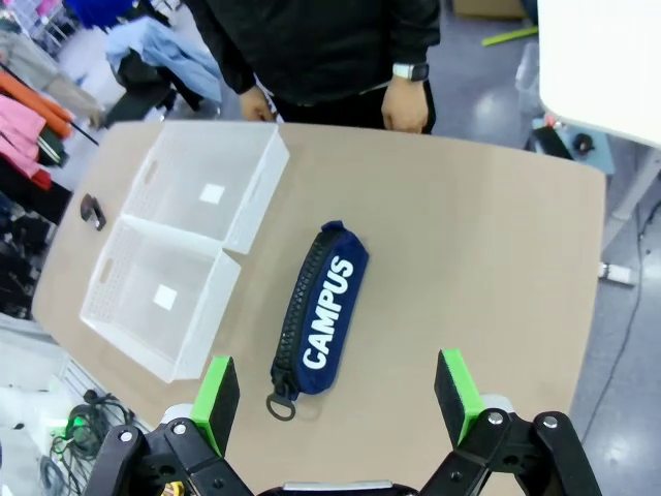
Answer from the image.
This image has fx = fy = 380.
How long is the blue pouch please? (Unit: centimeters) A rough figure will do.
25 centimetres

